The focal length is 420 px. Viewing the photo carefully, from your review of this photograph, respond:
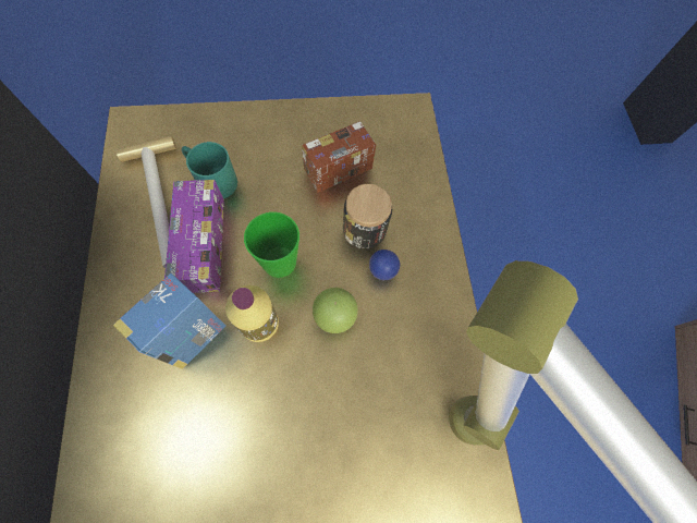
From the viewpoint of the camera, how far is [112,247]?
30.93 inches

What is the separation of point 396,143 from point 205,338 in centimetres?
55.5

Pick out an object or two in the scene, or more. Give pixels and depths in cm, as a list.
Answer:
- hammer (153, 183): 81.2 cm
- cup (273, 243): 78.3 cm
- box (338, 156): 78.7 cm
- ball (384, 265): 73.7 cm

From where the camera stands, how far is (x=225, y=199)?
834 millimetres

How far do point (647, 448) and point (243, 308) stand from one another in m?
0.480

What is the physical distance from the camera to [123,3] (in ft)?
7.254

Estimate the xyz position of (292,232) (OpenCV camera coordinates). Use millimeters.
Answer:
(-98, -50, 728)

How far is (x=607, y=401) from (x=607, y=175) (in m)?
1.992

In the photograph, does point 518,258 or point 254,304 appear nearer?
point 254,304

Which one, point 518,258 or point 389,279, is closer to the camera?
point 389,279

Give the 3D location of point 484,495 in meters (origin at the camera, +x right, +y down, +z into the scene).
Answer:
(0.214, 0.369, 0.658)

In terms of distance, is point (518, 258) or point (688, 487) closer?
point (688, 487)

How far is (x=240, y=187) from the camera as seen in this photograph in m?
0.845

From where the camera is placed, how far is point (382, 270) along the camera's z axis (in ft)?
2.426

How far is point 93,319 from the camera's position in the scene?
2.409ft

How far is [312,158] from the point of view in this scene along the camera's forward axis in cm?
78.3

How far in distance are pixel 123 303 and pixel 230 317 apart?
0.252m

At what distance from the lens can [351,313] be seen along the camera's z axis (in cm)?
69.4
